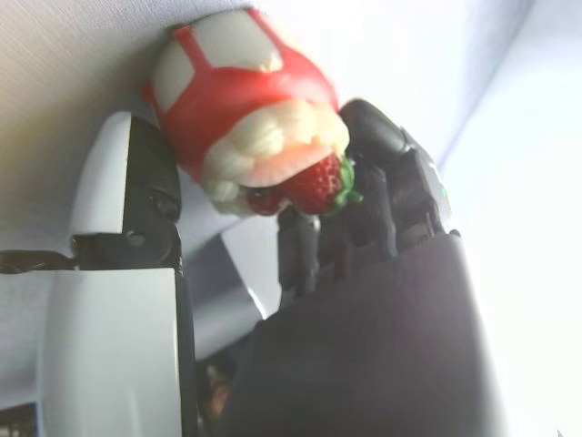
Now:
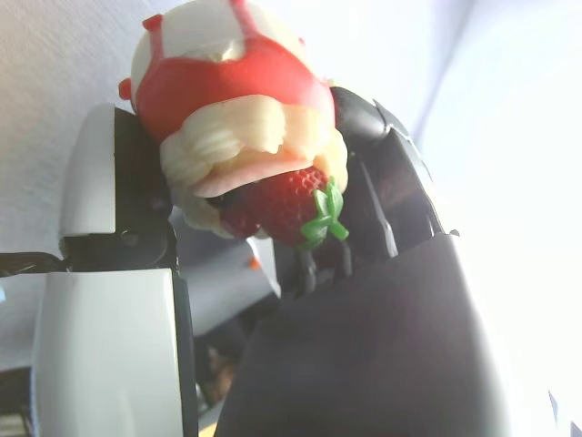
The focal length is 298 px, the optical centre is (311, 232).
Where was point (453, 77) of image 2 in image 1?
[480, 121]
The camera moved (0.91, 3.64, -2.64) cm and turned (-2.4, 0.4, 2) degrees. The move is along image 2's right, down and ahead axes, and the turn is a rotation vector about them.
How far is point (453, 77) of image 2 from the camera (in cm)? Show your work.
In image 1: (480, 121)
Lens distortion: small
Corrected for the turn = (480, 121) rotated by (2.4, -0.4, -2) degrees = (476, 101)
Parallax in y = 101 - 77 = 24 px
Pixels from centre = 101 - 232 = -131 px
Depth = (focal length * move down - pixels from centre * move ahead) / parallax = (298 * 3.64 - (-131) * (-2.64)) / 24 = (1084.72 - 345.84) / 24 = 738.88 / 24 = 30.8 cm
